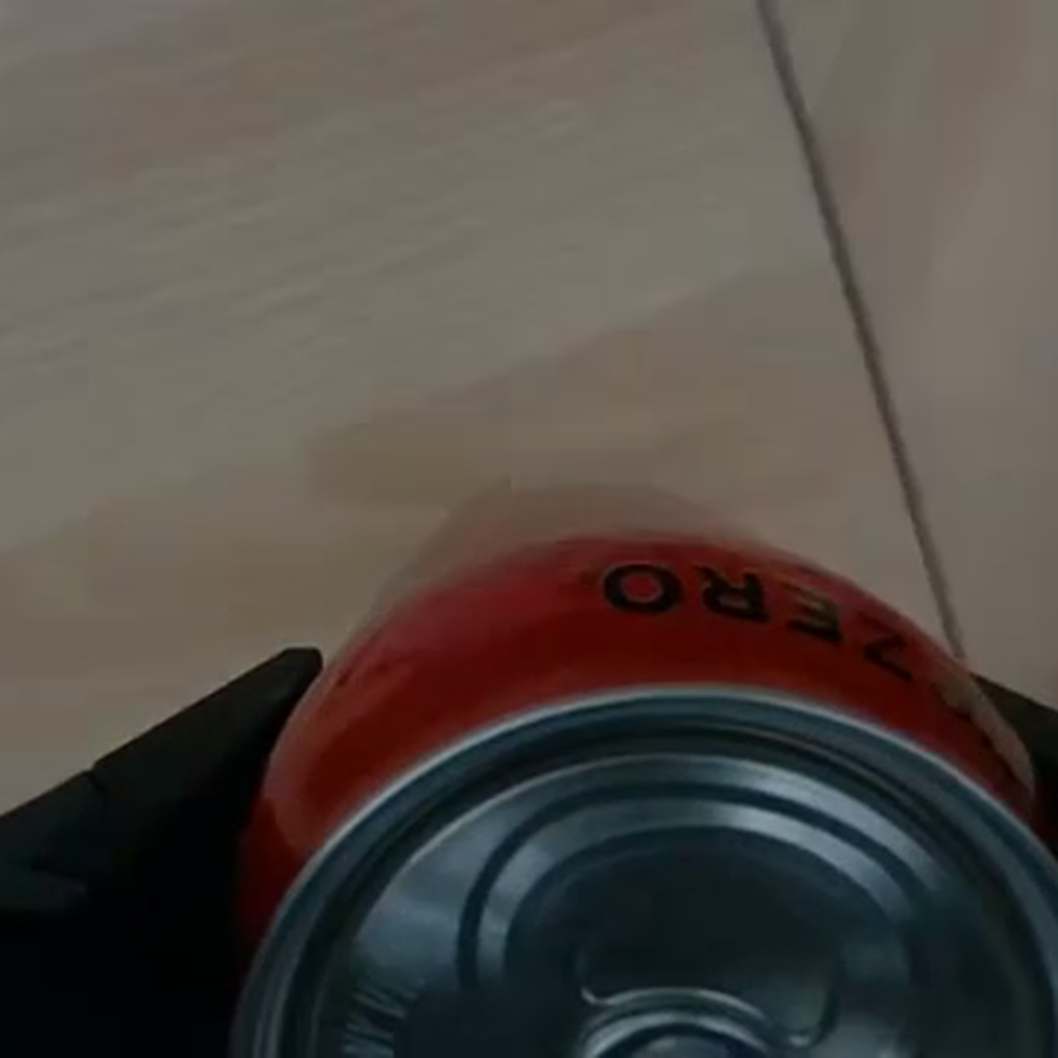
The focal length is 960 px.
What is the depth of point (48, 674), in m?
0.195
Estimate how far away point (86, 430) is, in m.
0.190
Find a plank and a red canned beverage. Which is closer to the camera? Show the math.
Plank: at (77, 333), depth ≈ 18.8 cm
Red canned beverage: at (639, 836), depth ≈ 6.6 cm
Comparison: 6.6 < 18.8
Answer: red canned beverage
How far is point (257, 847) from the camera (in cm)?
7.3
